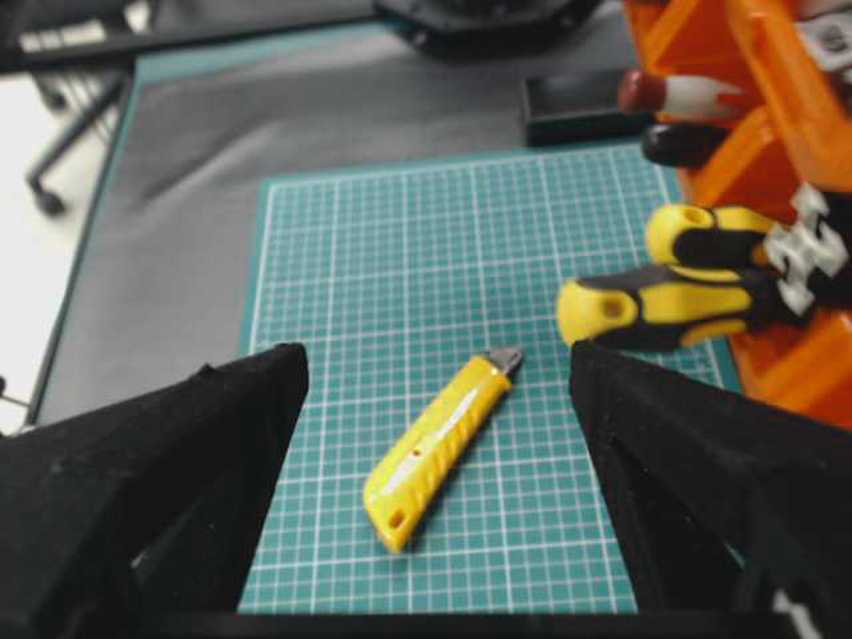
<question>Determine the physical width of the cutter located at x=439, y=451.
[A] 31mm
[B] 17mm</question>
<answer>[A]</answer>
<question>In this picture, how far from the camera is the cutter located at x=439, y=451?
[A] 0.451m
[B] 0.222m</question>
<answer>[A]</answer>
